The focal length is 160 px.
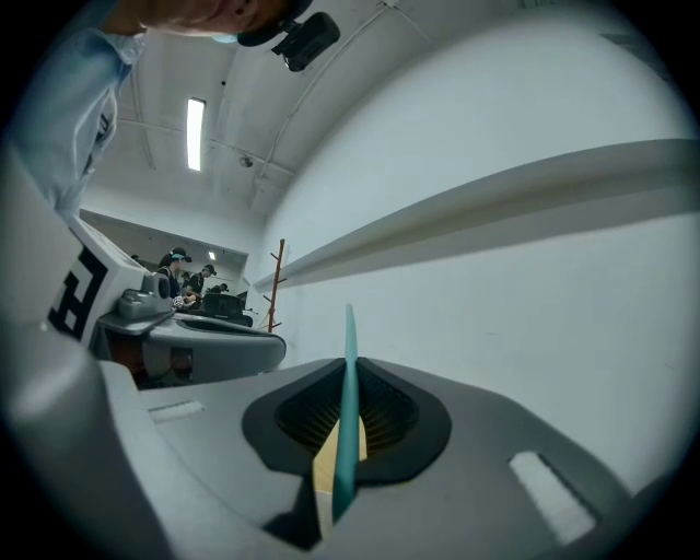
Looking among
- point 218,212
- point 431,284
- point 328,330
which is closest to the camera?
point 431,284

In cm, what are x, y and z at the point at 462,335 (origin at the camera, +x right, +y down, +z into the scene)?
(34.7, 18.3, 44.9)

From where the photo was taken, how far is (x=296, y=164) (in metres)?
2.111

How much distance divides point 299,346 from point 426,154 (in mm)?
1447

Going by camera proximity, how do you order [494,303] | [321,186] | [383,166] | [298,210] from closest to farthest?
[494,303] < [383,166] < [321,186] < [298,210]

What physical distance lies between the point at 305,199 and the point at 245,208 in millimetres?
2765

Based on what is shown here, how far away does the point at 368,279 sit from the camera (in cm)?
81.8

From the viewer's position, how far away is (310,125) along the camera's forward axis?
4.947 ft

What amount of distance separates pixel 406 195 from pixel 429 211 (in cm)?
10.0

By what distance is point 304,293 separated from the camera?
1339mm

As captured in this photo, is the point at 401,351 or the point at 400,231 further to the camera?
the point at 400,231

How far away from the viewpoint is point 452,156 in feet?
1.349

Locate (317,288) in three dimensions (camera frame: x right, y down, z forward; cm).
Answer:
(-25.0, 8.1, 119.4)

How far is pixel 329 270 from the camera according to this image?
111.0 cm

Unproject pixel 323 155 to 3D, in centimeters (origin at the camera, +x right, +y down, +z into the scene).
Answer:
(-28.0, -119.0, 139.4)

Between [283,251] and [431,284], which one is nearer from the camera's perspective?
[431,284]

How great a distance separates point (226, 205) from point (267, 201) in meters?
1.000

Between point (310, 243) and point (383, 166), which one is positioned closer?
point (383, 166)

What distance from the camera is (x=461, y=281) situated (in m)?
0.486

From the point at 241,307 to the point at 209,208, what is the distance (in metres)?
3.103

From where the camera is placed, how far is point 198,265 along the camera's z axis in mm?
5186

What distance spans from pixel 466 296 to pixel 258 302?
9.924 feet

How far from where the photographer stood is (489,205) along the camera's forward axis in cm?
43.2
